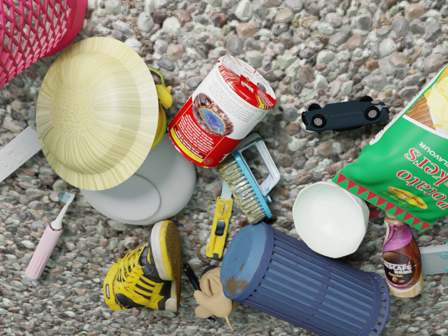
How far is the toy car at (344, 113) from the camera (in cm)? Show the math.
Opposite edges: (302, 121), (387, 108)
Actual span across the view ≈ 11.4 cm
Span in pixels = √((387 − 302)² + (121 − 108)²) = 86 px
Focal length ≈ 460 px
Depth = focal length × actual span ÷ span in pixels = 460 × 11.4 ÷ 86 = 61.0 cm
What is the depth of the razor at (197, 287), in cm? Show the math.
Opposite edges: (185, 263), (214, 322)
Actual span across the view ≈ 12.2 cm
Span in pixels = √((214 − 185)² + (322 − 263)²) = 66 px
Depth = focal length × actual span ÷ span in pixels = 460 × 12.2 ÷ 66 = 85.0 cm
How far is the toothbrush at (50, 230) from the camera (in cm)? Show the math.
Opposite edges: (72, 193), (29, 279)
Actual span across the view ≈ 16.0 cm
Span in pixels = √((72 − 29)² + (279 − 193)²) = 96 px
Depth = focal length × actual span ÷ span in pixels = 460 × 16.0 ÷ 96 = 76.7 cm
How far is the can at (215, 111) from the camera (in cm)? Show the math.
Opposite edges: (258, 71), (179, 152)
Actual span across the view ≈ 14.2 cm
Span in pixels = √((258 − 179)² + (152 − 71)²) = 113 px
Depth = focal length × actual span ÷ span in pixels = 460 × 14.2 ÷ 113 = 57.8 cm
